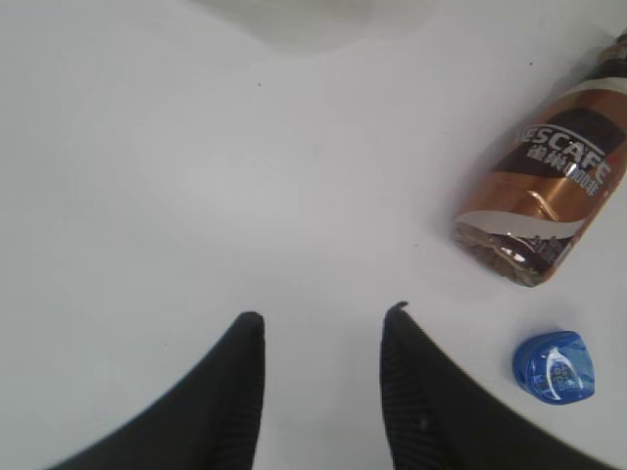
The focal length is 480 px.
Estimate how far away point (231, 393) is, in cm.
8.4
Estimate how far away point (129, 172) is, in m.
0.291
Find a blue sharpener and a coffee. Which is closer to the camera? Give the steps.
Blue sharpener: at (555, 368), depth ≈ 26.9 cm
Coffee: at (550, 195), depth ≈ 23.5 cm
Comparison: 23.5 < 26.9
Closer to the camera: coffee
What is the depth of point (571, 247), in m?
0.244
